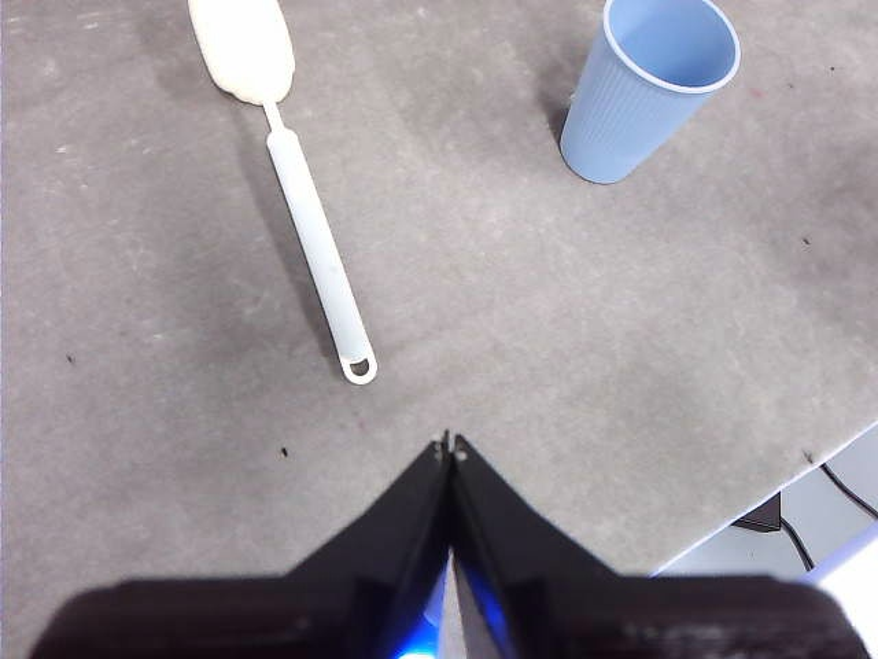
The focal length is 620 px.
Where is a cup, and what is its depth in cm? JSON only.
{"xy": [663, 54], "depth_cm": 41.6}
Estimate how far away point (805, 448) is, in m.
0.396
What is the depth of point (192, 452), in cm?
32.8
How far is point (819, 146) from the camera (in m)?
0.498
